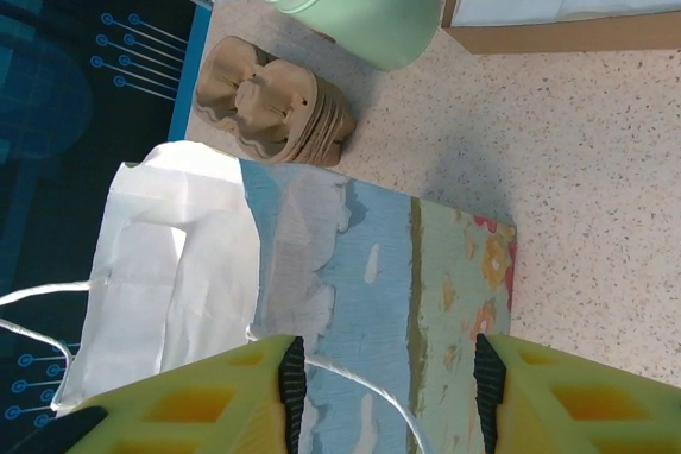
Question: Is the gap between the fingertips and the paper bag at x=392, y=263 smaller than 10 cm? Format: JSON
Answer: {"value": false}

